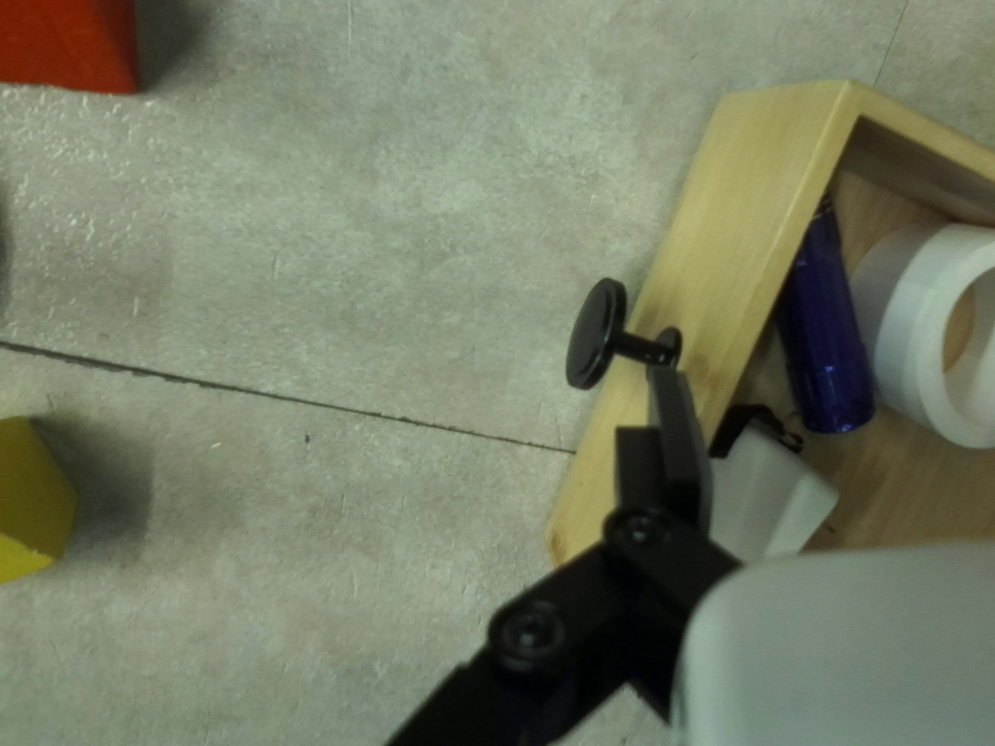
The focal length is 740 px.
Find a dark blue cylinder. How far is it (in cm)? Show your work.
Position in the image: (814, 314)
Edges: (778, 327), (853, 310)
Span in the image = √((853 - 778)² + (327 - 310)²) = 77 px
Real span ≈ 2.2 cm
Depth = focal length · real span / span in the image = 740 · 2.2 / 77 = 21.1 cm
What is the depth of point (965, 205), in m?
0.213
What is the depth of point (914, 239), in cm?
22.8
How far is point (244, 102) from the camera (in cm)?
19.2
